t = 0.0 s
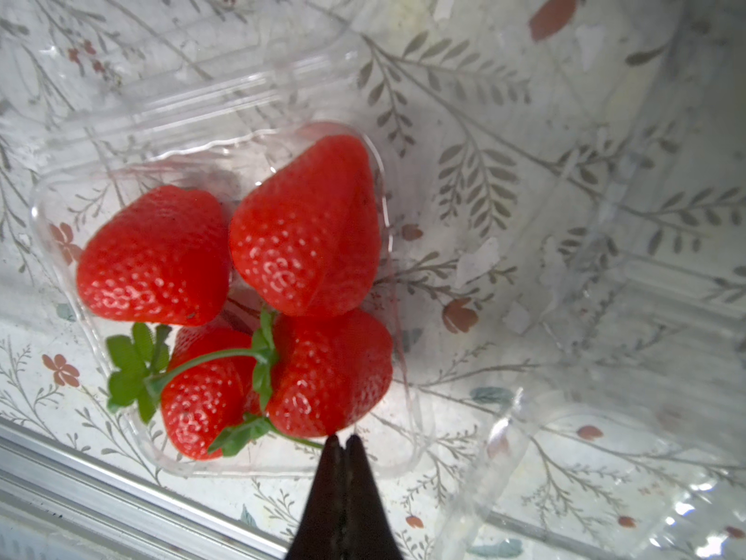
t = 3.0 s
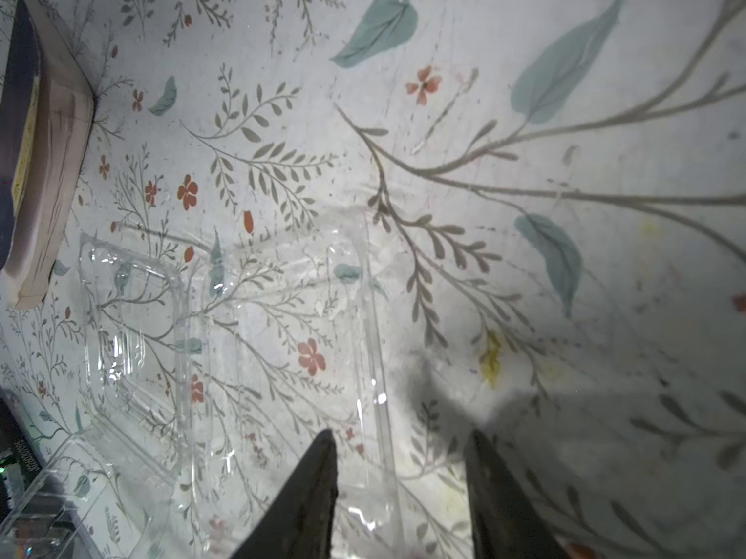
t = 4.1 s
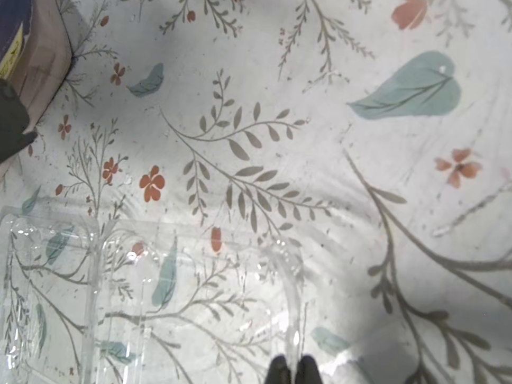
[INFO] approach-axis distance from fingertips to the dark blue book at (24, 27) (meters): 0.170
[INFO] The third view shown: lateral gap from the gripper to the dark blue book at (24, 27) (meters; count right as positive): -0.170
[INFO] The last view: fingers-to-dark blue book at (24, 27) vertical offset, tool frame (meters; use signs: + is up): 0.066
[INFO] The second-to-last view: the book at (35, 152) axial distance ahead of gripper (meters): 0.150
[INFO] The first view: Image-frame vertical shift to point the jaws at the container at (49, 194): up
